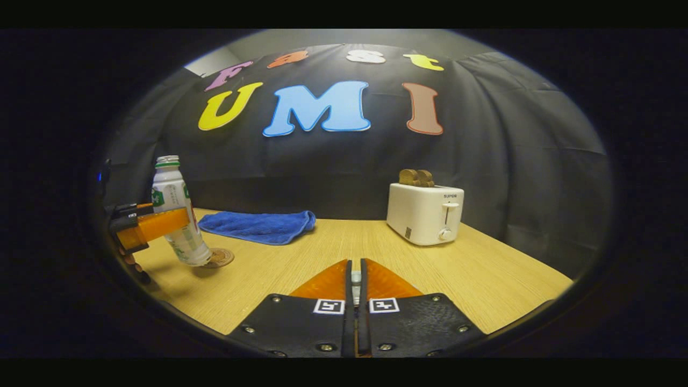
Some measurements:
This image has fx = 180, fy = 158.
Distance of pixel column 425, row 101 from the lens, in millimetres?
Roughly 508 mm.
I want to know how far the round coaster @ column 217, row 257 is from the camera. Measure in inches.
It's roughly 10.2 in from the lens.
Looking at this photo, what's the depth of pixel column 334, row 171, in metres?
0.566 m or so.
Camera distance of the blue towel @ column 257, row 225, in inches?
The blue towel @ column 257, row 225 sits about 16.6 in away.
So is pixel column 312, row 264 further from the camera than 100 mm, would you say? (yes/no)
yes
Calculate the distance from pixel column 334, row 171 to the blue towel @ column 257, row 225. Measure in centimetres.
31.3 cm or so.
